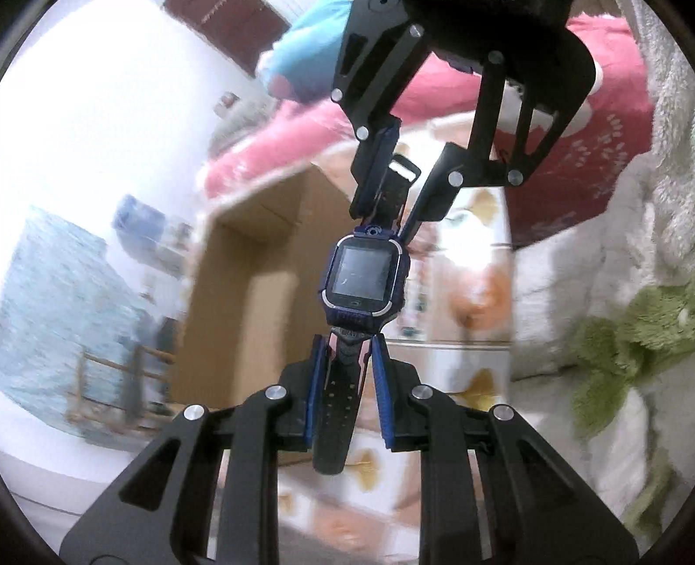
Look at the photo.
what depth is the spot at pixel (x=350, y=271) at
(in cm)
12.3
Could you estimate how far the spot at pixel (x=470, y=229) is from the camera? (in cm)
25.9
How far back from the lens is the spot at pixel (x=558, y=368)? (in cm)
18.6
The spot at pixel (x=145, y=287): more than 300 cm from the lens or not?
No.
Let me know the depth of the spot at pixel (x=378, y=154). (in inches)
4.2
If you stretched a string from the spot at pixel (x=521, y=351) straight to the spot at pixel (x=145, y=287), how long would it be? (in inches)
80.7
